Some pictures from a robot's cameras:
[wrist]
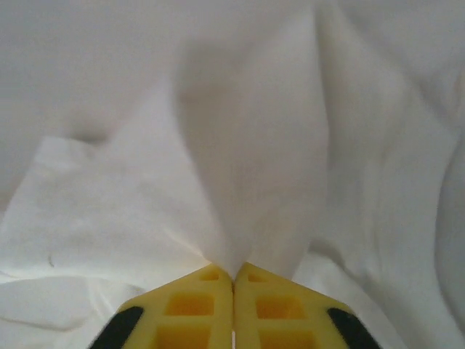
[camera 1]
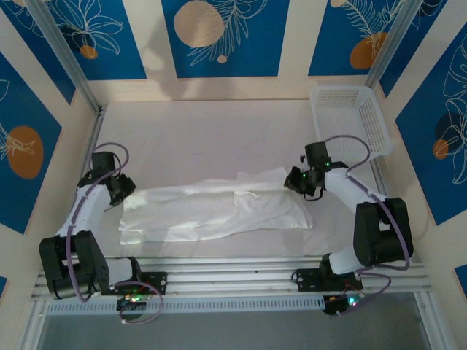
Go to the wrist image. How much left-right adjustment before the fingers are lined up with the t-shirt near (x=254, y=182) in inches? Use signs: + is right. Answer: +0.4
